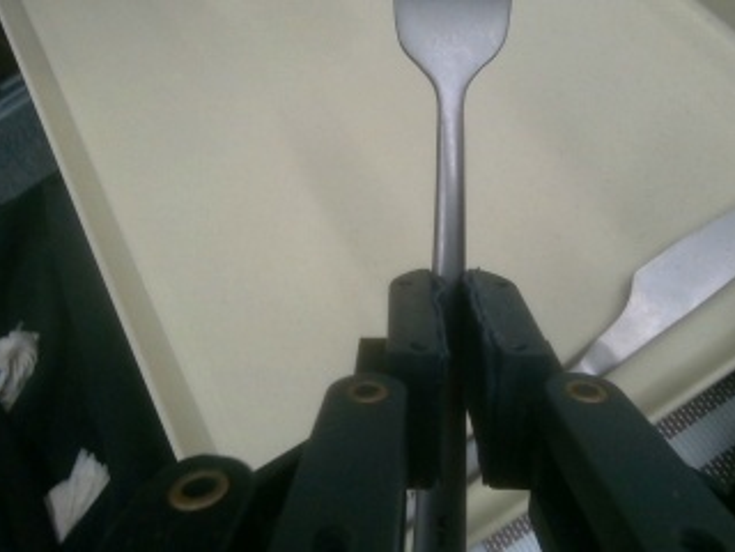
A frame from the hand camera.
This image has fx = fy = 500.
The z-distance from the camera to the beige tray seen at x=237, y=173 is 22.3 cm.
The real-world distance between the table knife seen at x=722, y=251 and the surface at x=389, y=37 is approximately 16.4 cm.
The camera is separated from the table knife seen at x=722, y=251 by 16.4 cm.
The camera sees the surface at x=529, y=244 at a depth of 18.4 cm.
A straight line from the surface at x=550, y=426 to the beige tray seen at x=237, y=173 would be 18.9 cm long.
